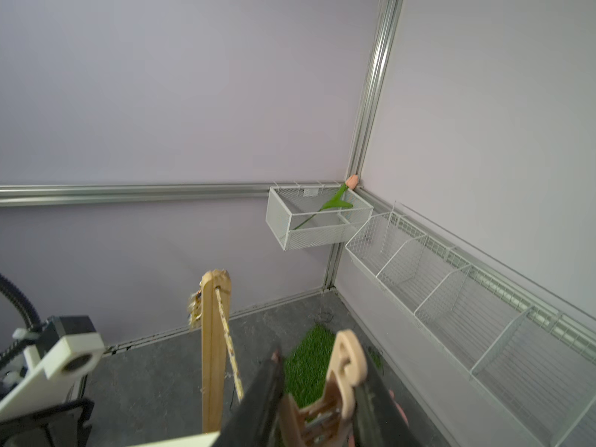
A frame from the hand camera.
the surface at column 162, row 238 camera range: 63.9 cm.
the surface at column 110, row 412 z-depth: 55.5 cm.
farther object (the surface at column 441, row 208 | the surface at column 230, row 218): The surface at column 230, row 218.
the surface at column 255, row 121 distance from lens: 61.9 cm.
